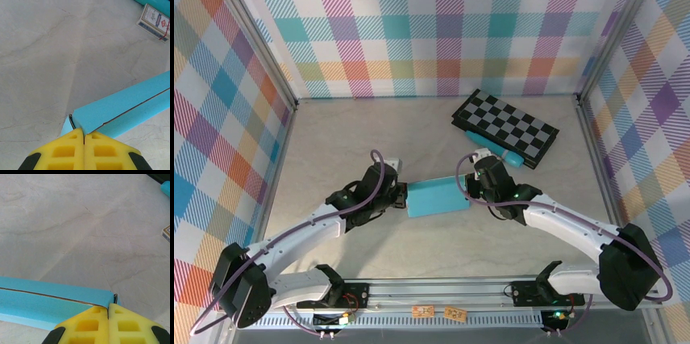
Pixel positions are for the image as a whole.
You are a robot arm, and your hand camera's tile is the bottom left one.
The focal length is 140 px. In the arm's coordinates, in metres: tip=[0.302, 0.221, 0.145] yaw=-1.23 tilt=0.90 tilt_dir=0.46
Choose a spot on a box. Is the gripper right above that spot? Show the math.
Box: at (47, 296)
Where the gripper would land: (121, 318)
Error right in the image ≈ -0.043 m
Error up in the image ≈ 0.011 m
Image right, in the arm's axes = (cos(yaw), sin(yaw)) = (cos(-1.23), sin(-1.23)) = (0.334, -0.942)
Image up, in the arm's axes = (-sin(yaw), cos(yaw)) = (0.942, 0.334)
Move = error right × image right + error up × image up = -0.043 × (0.334, -0.942) + 0.011 × (0.942, 0.334) = (-0.004, 0.044) m
New position = tip + move = (0.302, 0.221) + (-0.004, 0.044) = (0.298, 0.265) m
Length of the move = √((-0.004)² + 0.044²) = 0.044 m
Lined up (within 0.02 m)? 0.044 ≥ 0.02, so no
